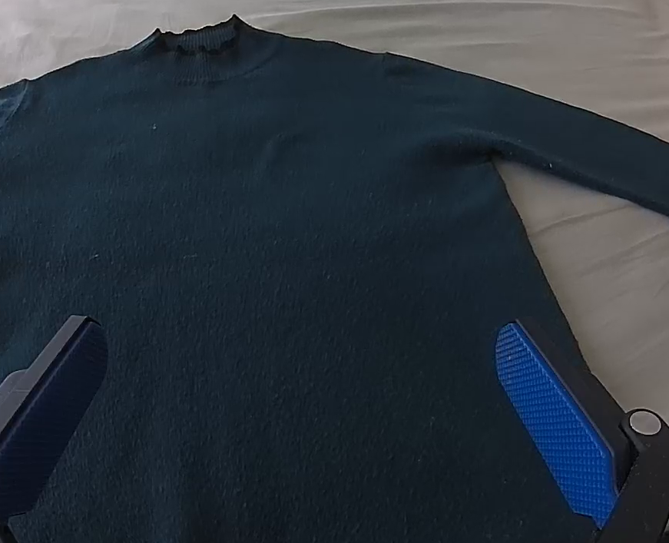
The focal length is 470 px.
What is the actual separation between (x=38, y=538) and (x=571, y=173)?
0.486 m

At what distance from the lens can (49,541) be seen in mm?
196

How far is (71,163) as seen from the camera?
1.165 feet

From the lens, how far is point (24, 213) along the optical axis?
0.318 meters

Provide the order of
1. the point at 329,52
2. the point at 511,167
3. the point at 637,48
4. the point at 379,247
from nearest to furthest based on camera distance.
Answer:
the point at 379,247 → the point at 511,167 → the point at 329,52 → the point at 637,48

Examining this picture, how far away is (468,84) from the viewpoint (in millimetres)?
474

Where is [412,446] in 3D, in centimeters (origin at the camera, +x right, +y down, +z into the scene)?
(4.4, 10.1, 25.7)

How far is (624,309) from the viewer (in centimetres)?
32.0

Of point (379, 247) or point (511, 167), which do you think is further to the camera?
point (511, 167)

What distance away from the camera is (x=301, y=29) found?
52.6cm

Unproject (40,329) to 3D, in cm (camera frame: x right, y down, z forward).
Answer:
(-19.0, 4.6, 26.9)

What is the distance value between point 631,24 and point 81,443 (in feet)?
3.147

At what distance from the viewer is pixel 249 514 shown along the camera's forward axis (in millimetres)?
226

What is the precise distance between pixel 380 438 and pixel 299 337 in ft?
0.262

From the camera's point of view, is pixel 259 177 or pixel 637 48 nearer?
pixel 259 177

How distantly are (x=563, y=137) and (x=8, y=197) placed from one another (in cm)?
52.0

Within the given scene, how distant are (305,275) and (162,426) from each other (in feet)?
0.445

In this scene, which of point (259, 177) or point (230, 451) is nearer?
point (230, 451)

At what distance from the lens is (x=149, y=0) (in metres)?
0.566

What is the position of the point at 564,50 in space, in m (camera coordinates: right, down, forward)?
(0.331, -0.294, 0.560)

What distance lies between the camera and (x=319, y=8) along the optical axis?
22.39 inches

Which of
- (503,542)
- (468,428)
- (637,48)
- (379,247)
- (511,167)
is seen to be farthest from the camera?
(637,48)

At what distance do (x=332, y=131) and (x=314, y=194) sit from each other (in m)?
0.079
